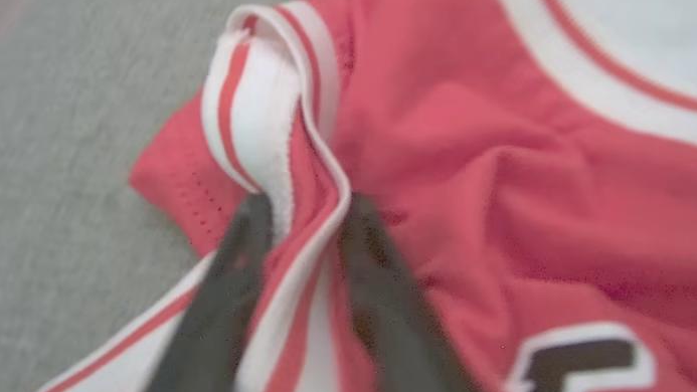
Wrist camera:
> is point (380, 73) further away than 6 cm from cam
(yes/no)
yes
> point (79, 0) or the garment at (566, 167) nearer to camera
The garment at (566, 167).
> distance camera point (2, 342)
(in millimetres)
About 118 mm from the camera.
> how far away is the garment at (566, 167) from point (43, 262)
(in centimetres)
Roughly 13.1 cm in a straight line.
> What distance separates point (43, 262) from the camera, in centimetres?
Approximately 12.7 cm.
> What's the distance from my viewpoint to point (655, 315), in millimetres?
Depth: 93 mm.
